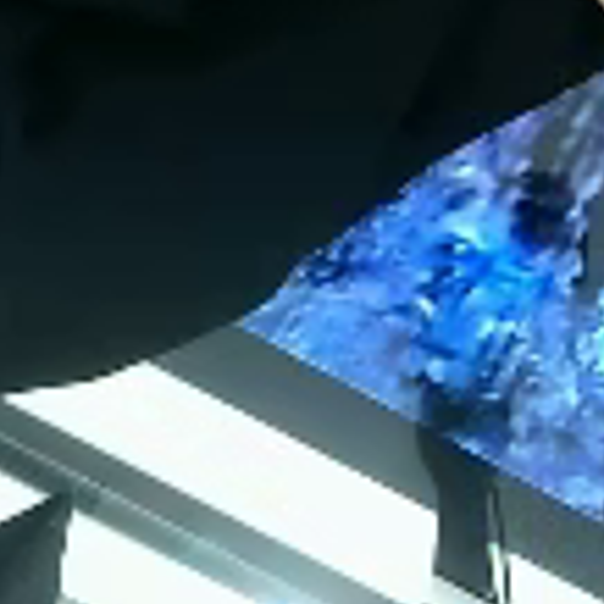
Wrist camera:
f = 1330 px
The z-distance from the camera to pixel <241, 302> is 31.9 centimeters.
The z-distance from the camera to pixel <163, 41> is 29.2 centimeters.
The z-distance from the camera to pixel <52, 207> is 29.2 centimeters.
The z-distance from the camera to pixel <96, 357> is 31.7 centimeters.
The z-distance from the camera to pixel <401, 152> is 33.3 centimeters.
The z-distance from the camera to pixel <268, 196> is 31.1 centimeters.
